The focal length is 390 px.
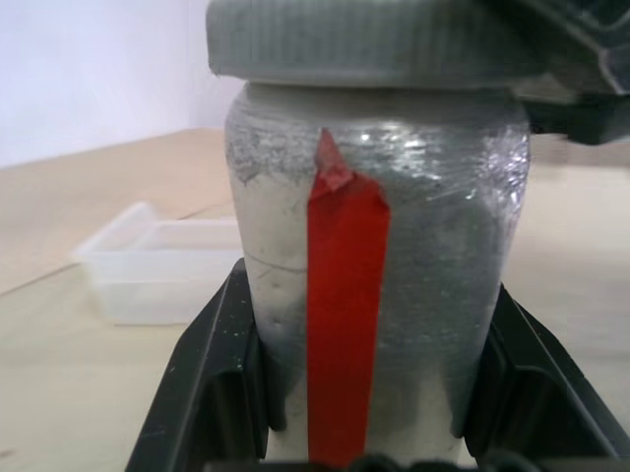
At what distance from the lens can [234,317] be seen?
0.218 feet

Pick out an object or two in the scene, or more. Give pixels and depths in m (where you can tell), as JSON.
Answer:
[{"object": "jar", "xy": [394, 266]}, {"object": "red strip", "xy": [340, 324], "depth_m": 0.055}]

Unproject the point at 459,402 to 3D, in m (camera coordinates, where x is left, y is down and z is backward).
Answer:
(-0.025, 0.028, -0.065)

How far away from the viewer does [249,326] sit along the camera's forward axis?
6.4cm

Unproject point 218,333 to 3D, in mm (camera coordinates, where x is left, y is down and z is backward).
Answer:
(16, 16, -64)

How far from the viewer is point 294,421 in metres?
0.07

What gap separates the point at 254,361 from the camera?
6.1cm

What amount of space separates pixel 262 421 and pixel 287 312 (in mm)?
22

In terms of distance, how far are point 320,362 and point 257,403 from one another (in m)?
0.01

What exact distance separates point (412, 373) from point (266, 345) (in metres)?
0.02

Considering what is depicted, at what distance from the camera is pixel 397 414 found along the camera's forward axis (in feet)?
0.20

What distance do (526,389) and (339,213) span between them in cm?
4.0

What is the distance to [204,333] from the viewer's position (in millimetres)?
64

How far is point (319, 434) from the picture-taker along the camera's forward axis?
6.3cm

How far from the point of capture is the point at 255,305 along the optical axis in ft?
0.21
